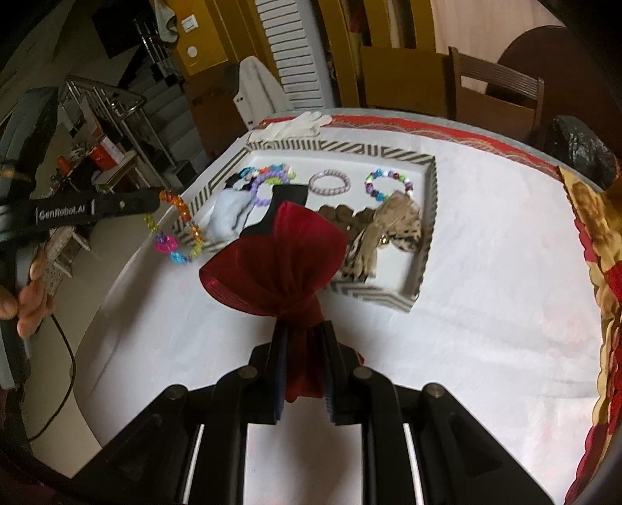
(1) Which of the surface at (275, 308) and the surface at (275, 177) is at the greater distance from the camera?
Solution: The surface at (275, 177)
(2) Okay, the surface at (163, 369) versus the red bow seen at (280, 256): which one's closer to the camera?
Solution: The red bow seen at (280, 256)
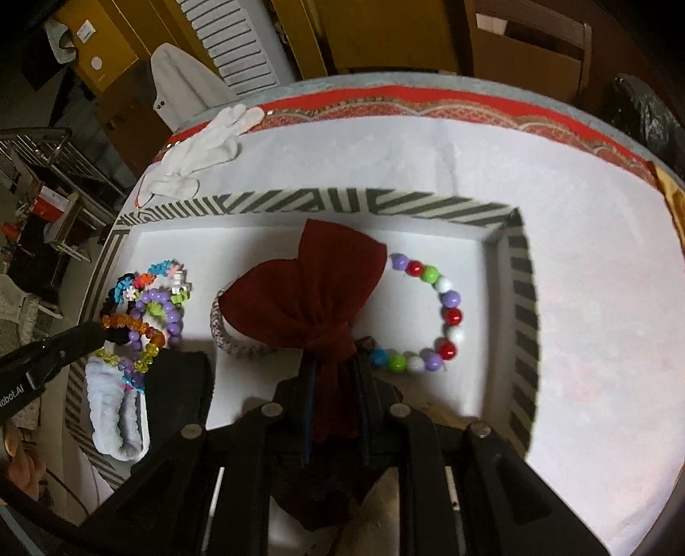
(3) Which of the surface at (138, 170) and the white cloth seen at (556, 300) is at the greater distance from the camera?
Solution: The surface at (138, 170)
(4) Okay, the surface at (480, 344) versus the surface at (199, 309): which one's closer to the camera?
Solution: The surface at (480, 344)
